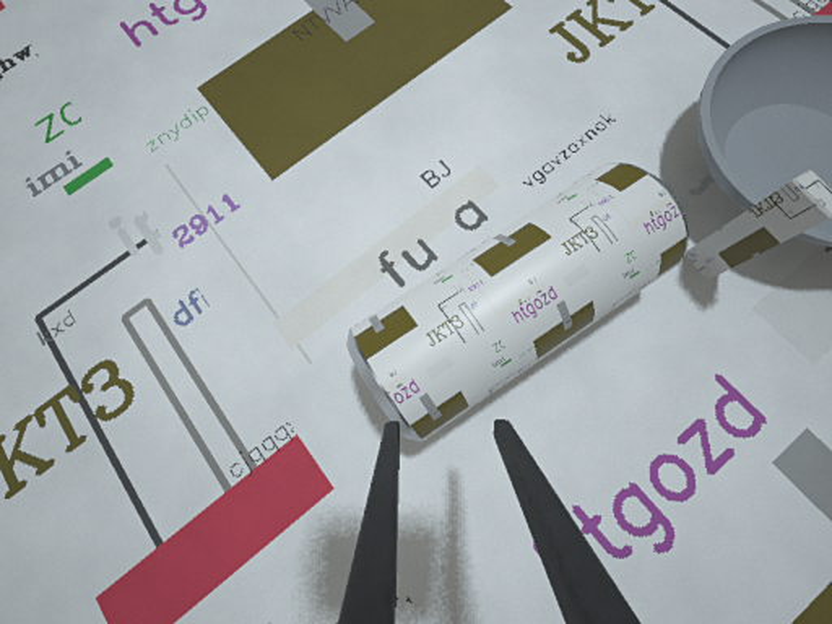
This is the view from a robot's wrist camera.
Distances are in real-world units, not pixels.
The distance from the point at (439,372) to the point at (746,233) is 13.5 centimetres.
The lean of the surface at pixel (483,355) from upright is 58°.
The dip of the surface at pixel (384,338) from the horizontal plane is 23°.
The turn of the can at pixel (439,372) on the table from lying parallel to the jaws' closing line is 32°.
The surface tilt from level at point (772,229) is 90°.
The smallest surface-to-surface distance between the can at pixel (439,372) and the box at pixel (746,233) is 2.2 centimetres.
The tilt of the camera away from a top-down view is 15°.
